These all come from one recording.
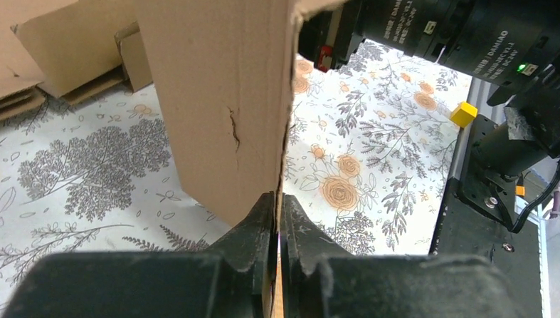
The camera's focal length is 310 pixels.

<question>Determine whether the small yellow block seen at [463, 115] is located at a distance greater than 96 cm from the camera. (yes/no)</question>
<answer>no</answer>
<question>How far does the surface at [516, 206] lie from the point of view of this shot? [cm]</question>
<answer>about 38.3 cm</answer>
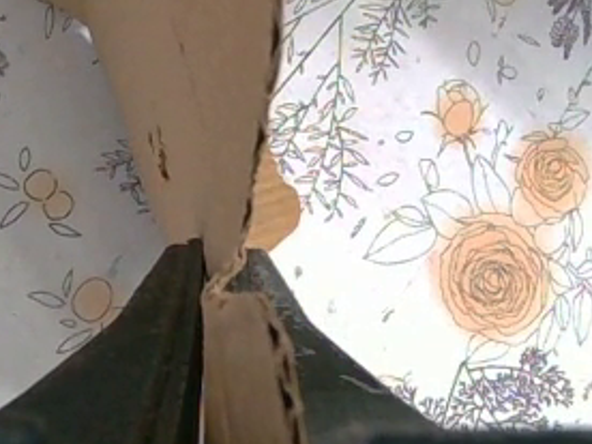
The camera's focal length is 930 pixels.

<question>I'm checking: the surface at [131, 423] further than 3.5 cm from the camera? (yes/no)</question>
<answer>yes</answer>
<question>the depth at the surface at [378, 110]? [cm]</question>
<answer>about 30.0 cm</answer>
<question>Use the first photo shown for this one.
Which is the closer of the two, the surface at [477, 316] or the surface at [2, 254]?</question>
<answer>the surface at [477, 316]</answer>
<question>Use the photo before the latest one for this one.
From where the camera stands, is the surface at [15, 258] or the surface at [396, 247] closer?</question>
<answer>the surface at [15, 258]</answer>
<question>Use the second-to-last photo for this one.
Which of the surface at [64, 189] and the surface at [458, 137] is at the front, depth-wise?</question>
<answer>the surface at [64, 189]</answer>
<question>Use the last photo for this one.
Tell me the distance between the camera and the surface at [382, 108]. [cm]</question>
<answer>about 30.1 cm</answer>
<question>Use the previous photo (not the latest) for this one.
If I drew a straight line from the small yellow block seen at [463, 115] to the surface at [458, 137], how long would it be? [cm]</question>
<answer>about 3.9 cm</answer>
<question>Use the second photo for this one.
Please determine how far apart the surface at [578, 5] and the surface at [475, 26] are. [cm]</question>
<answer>about 4.2 cm</answer>
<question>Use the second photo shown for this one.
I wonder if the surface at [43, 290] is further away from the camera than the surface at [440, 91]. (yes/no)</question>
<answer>no</answer>
